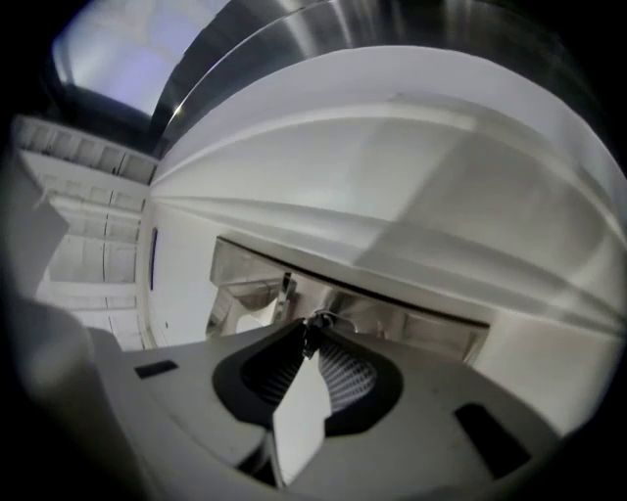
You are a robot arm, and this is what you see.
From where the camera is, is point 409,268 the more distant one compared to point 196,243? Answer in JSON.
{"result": false}

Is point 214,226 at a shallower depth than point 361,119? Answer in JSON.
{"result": false}

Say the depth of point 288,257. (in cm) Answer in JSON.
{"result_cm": 14.7}

